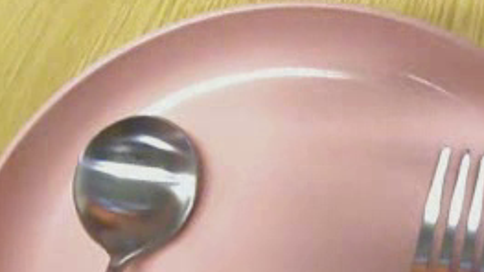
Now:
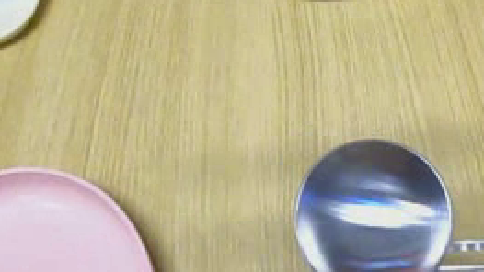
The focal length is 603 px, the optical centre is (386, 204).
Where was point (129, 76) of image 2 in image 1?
out of view
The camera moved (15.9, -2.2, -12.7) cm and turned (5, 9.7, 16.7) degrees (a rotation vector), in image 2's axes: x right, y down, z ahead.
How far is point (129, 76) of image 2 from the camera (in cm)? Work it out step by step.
Match in image 1: out of view, so can't triangulate
Depth: about 39.5 cm
